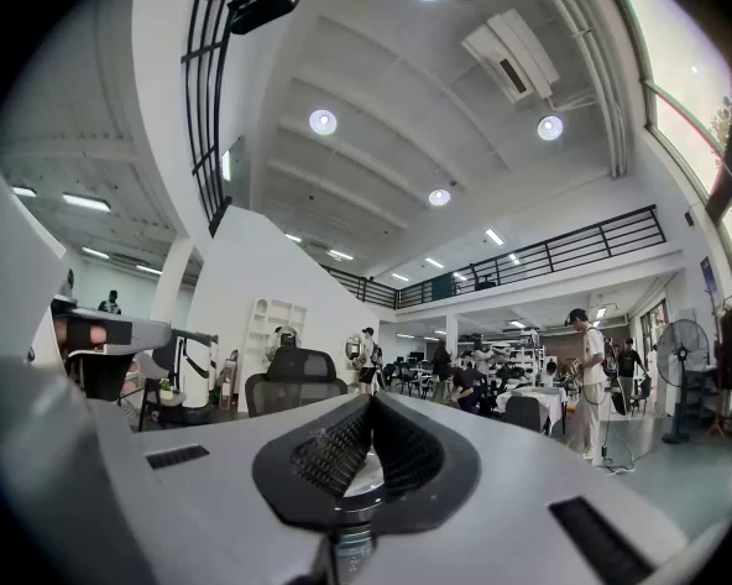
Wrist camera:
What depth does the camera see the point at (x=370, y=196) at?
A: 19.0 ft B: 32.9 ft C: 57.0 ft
A

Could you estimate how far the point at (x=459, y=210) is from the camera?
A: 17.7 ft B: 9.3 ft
A

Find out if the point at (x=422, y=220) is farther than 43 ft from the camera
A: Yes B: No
B

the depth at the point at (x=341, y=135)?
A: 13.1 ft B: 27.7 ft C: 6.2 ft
A

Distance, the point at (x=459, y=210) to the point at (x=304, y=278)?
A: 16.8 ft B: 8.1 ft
A

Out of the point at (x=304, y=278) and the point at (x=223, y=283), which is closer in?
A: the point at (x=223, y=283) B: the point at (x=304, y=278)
A

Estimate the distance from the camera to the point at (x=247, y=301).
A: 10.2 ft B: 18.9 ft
A

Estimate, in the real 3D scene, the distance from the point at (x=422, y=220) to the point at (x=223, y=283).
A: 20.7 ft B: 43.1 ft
A

